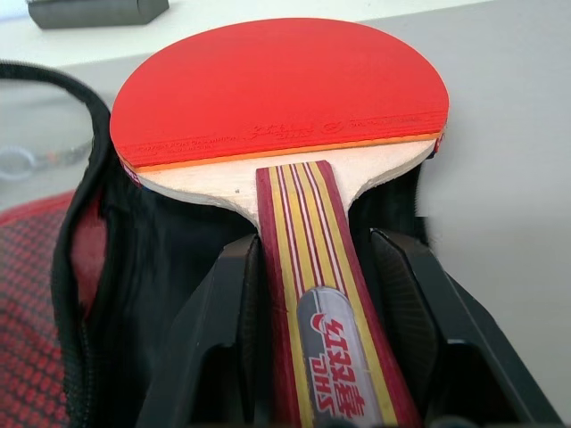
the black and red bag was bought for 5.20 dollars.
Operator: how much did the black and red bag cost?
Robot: 5.20 dollars
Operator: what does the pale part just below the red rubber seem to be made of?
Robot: it looks like it's made of wood.
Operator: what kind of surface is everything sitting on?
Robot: it's all on a plain, light grey surface.
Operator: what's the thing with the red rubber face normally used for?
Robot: it's used for hitting the ball in table tennis.
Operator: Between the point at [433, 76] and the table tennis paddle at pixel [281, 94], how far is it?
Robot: approximately 0.065 metres
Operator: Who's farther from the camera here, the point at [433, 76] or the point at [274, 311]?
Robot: the point at [433, 76]
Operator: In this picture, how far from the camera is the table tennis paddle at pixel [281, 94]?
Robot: approximately 0.145 metres
